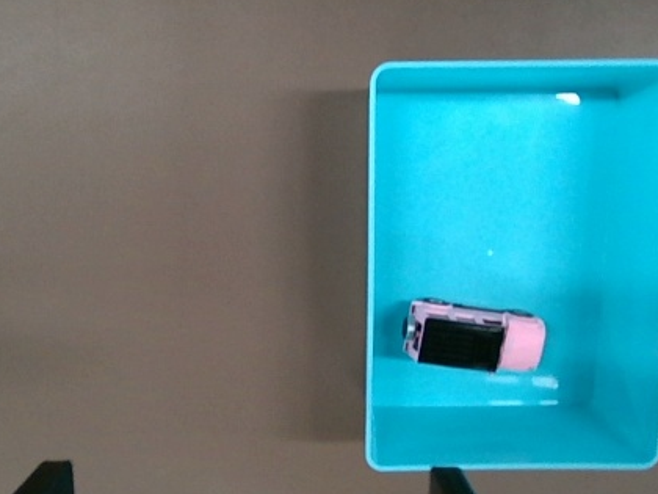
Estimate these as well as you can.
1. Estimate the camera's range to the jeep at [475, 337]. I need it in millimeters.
522 millimeters
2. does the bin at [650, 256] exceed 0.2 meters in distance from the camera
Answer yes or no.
yes
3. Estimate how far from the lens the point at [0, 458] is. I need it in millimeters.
586 millimeters
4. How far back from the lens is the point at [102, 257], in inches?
22 inches
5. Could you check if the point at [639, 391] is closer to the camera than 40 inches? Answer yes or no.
yes
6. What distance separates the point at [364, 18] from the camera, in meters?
0.53 meters
